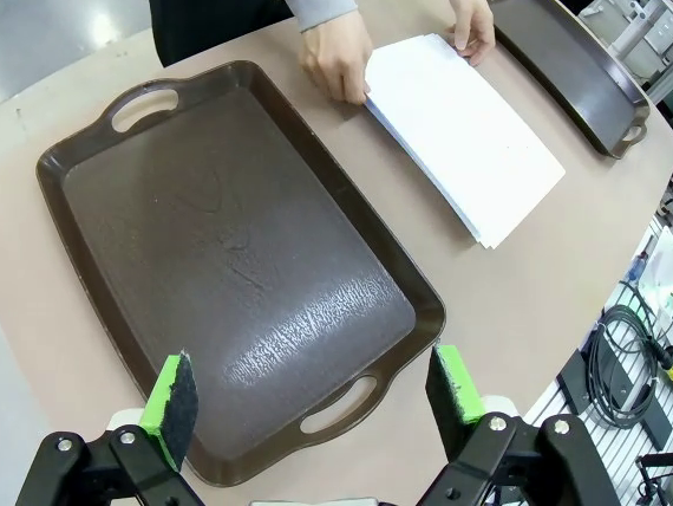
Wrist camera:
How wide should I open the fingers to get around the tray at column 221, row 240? 289 mm
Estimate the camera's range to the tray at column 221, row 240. 429 mm
